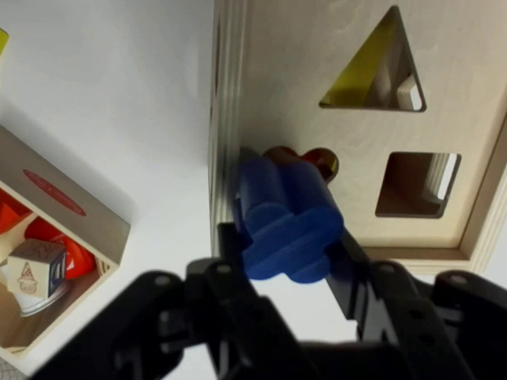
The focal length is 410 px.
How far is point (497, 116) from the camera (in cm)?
18.4
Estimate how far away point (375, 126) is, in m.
0.187
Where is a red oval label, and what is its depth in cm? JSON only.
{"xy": [48, 188], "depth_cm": 30.6}
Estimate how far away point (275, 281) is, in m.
0.389
